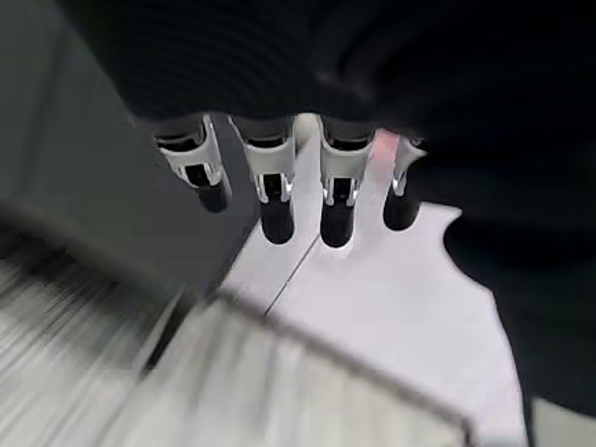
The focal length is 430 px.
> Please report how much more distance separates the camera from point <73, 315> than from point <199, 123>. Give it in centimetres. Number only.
67.2
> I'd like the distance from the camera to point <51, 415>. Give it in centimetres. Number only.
61.9
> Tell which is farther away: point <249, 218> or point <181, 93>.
point <249, 218>
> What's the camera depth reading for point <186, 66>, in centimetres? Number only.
7.7
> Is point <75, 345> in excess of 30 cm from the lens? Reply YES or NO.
YES
